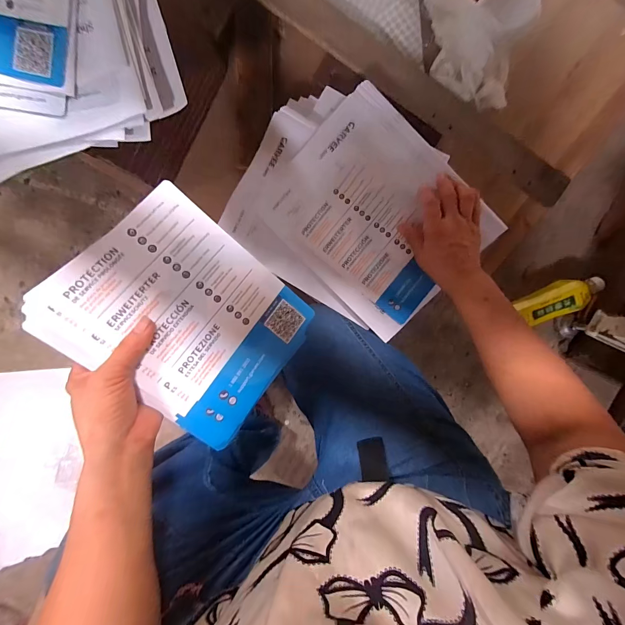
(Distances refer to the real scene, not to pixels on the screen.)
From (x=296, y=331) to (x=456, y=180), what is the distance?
0.978 feet

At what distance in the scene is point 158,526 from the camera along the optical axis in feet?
1.084

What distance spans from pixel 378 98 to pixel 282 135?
5.73 inches

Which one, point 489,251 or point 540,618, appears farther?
point 489,251

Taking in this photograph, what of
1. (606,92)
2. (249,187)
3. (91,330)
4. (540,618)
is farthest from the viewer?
(606,92)

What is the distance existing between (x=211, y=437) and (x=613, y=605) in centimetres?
29.5

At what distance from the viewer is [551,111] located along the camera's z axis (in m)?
0.640

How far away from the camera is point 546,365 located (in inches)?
11.84

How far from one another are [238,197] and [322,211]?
13.8 centimetres

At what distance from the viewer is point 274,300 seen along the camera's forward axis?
1.152 feet

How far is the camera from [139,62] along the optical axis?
290 mm

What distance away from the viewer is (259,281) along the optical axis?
1.124 ft

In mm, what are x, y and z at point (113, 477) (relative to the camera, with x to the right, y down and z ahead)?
(-159, 131, 252)

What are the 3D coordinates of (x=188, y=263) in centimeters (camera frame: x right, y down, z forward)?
(-12.4, -5.0, 31.0)

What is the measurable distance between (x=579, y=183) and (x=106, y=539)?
0.927 metres

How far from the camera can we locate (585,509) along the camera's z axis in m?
0.205

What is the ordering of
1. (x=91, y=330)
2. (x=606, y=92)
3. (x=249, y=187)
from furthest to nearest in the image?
(x=606, y=92), (x=249, y=187), (x=91, y=330)

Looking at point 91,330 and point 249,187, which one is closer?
point 91,330

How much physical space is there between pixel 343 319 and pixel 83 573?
36.3 cm

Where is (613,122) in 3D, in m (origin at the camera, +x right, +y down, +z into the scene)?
(0.630, -0.398, 0.624)

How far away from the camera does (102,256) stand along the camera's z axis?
0.918ft

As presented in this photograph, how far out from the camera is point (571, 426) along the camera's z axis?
276 mm

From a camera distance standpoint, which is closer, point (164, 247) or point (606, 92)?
point (164, 247)
